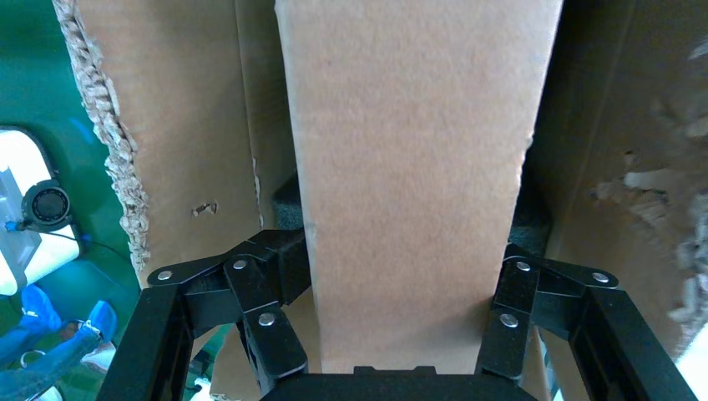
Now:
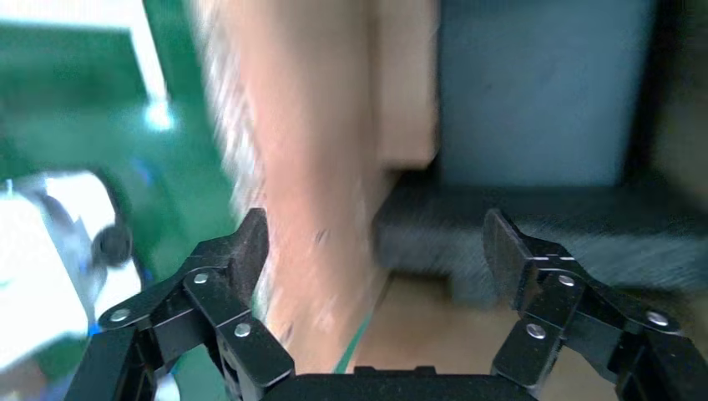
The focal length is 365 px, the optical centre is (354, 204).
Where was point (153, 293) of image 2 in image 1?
on the gripper
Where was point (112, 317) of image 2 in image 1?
on the gripper
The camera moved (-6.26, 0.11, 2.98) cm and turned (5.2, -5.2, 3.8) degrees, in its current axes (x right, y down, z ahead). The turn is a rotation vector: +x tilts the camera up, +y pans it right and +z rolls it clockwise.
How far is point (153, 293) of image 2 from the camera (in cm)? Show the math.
Same point in image 1: it moves with the camera, so can't triangulate
Depth ≈ 10.5 cm
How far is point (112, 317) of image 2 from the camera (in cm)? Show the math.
Same point in image 1: it moves with the camera, so can't triangulate
Depth ≈ 9.4 cm
